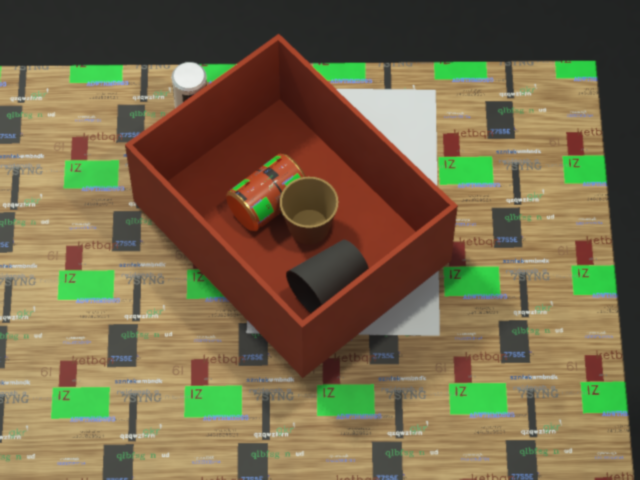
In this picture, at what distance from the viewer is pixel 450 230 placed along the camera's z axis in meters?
3.05

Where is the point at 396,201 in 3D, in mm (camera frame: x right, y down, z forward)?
(117, -59, 3156)

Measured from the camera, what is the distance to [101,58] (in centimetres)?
432.9

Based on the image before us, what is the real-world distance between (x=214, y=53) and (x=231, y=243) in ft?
4.08

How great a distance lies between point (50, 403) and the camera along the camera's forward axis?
3033 millimetres

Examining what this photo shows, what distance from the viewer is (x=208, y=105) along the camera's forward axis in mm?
3129

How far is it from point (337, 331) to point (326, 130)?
360mm

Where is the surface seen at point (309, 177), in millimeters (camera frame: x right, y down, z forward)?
(-16, -95, 3126)

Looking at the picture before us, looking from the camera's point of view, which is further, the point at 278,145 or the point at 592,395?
the point at 278,145

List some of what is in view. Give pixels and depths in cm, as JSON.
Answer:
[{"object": "cup", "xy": [309, 208], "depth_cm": 318.0}]

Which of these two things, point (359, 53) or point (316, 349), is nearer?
point (316, 349)

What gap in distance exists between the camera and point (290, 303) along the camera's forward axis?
3.11 meters

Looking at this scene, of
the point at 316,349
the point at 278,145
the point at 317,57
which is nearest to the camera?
the point at 316,349

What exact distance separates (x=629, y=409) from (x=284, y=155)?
1.12 m

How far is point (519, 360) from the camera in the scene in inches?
120.80

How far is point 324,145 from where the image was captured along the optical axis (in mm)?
3243

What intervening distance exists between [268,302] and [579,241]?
1.716 feet

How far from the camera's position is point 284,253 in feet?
10.34
